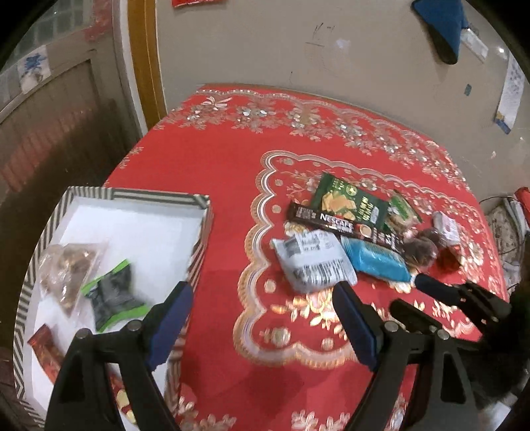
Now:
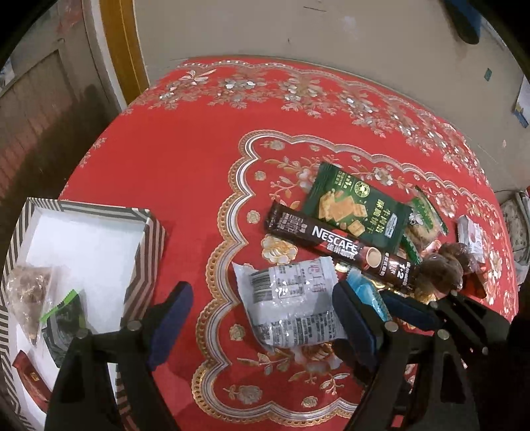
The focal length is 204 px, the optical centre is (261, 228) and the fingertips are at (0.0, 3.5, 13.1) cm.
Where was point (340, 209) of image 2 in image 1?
[337, 204]
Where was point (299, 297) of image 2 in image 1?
[316, 252]
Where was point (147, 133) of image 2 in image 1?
[182, 147]
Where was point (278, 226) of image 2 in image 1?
[296, 215]
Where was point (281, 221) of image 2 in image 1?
[297, 212]
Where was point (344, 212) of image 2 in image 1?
[340, 205]
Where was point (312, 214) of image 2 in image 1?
[317, 207]
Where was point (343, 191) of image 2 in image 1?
[338, 191]
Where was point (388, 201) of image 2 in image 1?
[371, 198]
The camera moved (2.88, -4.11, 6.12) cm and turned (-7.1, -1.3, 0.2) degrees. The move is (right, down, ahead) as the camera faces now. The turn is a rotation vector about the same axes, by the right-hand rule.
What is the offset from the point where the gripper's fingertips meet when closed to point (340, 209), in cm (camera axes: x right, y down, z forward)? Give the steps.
Same point in image 1: (337, 204)
Lens distortion: small
Corrected for the turn = (337, 204) rotated by (7.1, 1.3, -0.2) degrees = (344, 177)
Parallax in y = 177 - 209 = -32 px
Pixels from centre = 177 - 228 = -51 px
Depth = (focal length · move down - pixels from centre · move ahead) / parallax = (204 · (-4.11) - (-51) · 6.12) / (-32) = (-838.44 - (-312.12)) / (-32) = -526.32 / (-32) = 16.4 cm
Right of the camera ≈ 6.7 cm
Down from the camera ≈ -1.6 cm
Offset = (right, down, depth) - fingertips = (6.7, -1.6, 16.4) - (0.0, 3.5, 13.1) = (6.7, -5.1, 3.3) cm
Between the fingers? no
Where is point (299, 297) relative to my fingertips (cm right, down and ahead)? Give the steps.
Same point in image 1: (316, 252)
Lens distortion: small
Corrected for the turn = (316, 252) rotated by (7.1, 1.3, -0.2) degrees = (321, 226)
Parallax in y = 226 - 297 = -71 px
Pixels from centre = 226 - 228 = -2 px
Depth = (focal length · move down - pixels from centre · move ahead) / parallax = (204 · (-4.11) - (-2) · 6.12) / (-71) = (-838.44 - (-12.24)) / (-71) = -826.2 / (-71) = 11.6 cm
Right of the camera ≈ 2.2 cm
Down from the camera ≈ 4.2 cm
Offset = (right, down, depth) - fingertips = (2.2, 4.2, 11.6) - (0.0, 3.5, 13.1) = (2.2, 0.7, -1.5) cm
Between the fingers? maybe
